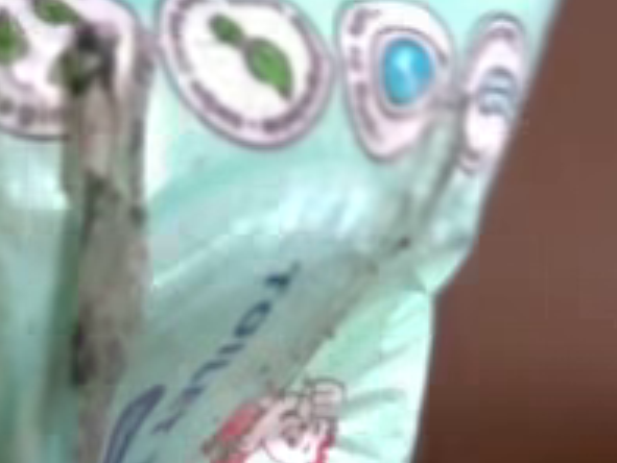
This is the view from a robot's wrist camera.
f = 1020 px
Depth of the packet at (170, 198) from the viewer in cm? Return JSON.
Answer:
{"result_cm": 7.7}
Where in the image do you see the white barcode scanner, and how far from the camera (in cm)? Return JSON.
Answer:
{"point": null, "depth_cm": null}
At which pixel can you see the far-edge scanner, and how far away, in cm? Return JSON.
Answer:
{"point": null, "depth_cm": null}
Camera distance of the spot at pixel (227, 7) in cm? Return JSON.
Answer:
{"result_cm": 8.3}
